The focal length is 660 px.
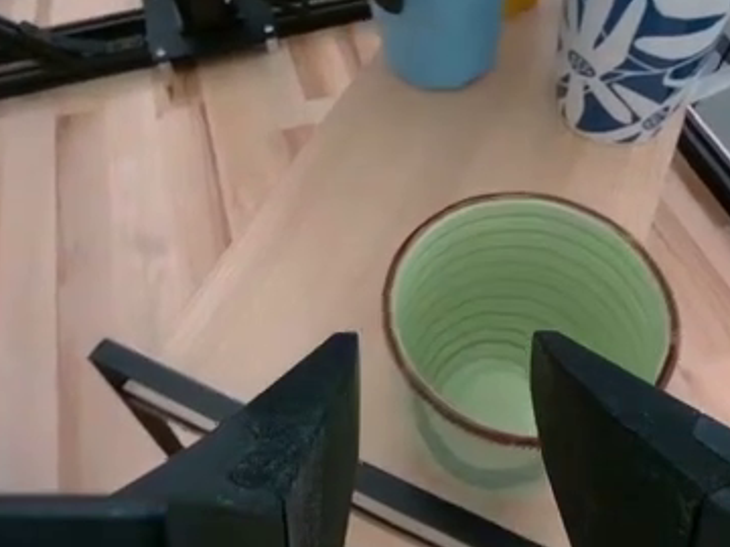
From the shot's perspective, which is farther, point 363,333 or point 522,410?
point 363,333

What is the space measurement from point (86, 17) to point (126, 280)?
358 millimetres

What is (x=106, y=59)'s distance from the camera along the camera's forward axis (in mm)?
644

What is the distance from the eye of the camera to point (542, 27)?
0.43m

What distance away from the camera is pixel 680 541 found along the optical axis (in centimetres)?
6.3

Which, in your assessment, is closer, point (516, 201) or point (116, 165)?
point (516, 201)

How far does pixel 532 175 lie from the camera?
0.36 m

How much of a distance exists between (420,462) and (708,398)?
286 mm

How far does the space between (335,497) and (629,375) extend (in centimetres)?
4.1

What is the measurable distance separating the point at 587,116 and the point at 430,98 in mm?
95

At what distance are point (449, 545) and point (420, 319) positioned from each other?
86 millimetres

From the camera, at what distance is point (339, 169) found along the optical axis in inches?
14.68

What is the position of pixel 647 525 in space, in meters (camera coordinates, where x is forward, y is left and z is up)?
(0.069, -0.030, -0.026)

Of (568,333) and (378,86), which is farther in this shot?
(378,86)

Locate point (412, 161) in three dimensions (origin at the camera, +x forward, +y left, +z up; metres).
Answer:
(0.373, -0.028, 0.064)

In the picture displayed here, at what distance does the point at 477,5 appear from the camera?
1.165 feet

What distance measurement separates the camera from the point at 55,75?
0.64 meters

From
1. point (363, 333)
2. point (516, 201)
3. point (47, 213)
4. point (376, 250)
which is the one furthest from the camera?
point (47, 213)

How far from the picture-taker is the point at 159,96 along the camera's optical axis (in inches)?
25.01

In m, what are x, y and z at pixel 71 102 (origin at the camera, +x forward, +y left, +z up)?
(0.637, 0.282, 0.166)

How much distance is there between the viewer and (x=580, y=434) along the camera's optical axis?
0.279 feet

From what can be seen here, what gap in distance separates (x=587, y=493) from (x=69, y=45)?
0.67 metres

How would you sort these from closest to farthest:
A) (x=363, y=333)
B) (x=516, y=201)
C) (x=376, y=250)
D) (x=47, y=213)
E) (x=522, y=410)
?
1. (x=516, y=201)
2. (x=522, y=410)
3. (x=363, y=333)
4. (x=376, y=250)
5. (x=47, y=213)
